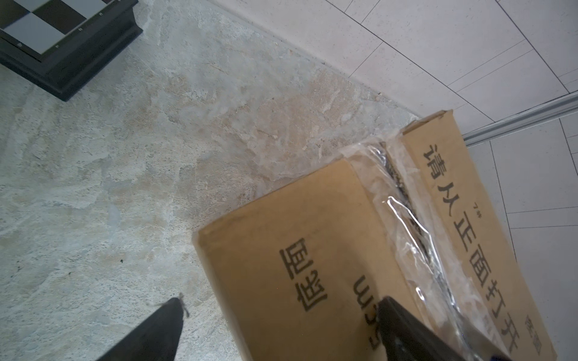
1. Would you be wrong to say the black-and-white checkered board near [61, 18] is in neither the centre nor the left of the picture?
yes
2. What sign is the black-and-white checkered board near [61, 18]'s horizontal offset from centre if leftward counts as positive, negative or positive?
positive
